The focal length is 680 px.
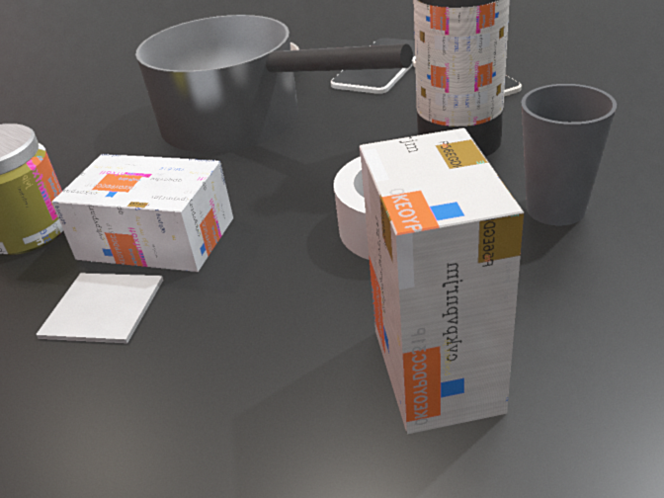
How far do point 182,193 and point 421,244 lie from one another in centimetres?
28.7

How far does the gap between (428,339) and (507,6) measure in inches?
14.73

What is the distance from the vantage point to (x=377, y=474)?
15.94 inches

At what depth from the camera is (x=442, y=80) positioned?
0.64 m

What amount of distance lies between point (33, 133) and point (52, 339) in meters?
0.20

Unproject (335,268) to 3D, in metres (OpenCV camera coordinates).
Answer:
(0.003, 0.016, 0.566)

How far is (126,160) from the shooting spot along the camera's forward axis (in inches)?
24.44

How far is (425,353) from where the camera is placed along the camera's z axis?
1.260ft

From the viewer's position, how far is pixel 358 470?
1.341ft

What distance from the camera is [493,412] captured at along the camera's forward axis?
42.6 centimetres

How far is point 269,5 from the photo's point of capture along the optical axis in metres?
1.15

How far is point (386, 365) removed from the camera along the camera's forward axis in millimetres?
467

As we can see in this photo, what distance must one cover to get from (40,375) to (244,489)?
7.63 inches

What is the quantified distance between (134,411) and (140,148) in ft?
1.28

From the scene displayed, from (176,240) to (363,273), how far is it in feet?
0.52

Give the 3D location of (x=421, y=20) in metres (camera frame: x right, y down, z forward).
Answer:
(0.082, -0.210, 0.621)

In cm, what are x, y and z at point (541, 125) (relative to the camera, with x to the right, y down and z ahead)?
(16.4, -9.6, 52.5)

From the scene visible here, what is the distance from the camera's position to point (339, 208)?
572 millimetres
